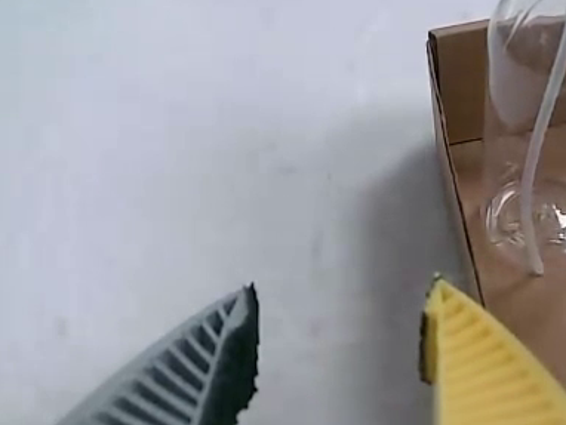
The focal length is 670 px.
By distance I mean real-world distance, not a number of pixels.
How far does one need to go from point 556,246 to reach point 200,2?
289mm

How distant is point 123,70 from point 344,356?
24.1cm

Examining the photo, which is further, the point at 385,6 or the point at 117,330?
the point at 385,6

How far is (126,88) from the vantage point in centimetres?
40.4

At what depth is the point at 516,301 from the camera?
26.9 centimetres

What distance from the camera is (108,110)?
39.5cm

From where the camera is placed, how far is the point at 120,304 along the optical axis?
30.8 cm

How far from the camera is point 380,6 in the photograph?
39.6cm

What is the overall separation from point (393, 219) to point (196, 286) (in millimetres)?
94

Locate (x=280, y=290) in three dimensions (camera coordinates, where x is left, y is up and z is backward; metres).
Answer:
(0.001, -0.034, -0.294)

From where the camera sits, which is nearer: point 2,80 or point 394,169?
point 394,169

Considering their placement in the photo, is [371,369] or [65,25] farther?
[65,25]

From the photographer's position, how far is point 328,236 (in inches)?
12.00

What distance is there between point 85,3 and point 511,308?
36.1cm

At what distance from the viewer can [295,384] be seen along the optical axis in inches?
10.49

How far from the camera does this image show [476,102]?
0.296 meters

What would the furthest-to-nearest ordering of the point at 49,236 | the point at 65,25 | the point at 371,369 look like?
the point at 65,25, the point at 49,236, the point at 371,369

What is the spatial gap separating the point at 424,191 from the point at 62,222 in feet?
0.600

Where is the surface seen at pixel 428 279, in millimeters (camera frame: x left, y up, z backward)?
(-61, -28, -280)

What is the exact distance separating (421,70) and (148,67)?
0.548ft

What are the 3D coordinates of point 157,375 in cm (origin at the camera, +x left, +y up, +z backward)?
(1.9, -2.5, -10.6)

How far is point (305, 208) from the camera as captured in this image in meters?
0.318

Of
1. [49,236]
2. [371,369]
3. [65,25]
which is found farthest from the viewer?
[65,25]
